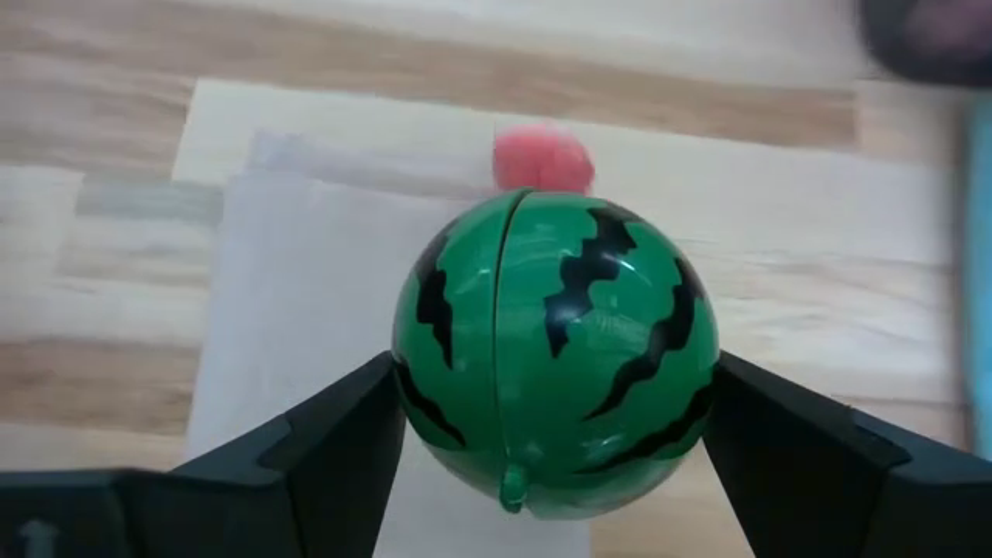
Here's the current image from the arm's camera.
> Quick one: depth of the toy watermelon at [555, 349]? Measure in cm.
7.6
> how wide is the toy watermelon at [555, 349], more than 7.1 cm?
No.
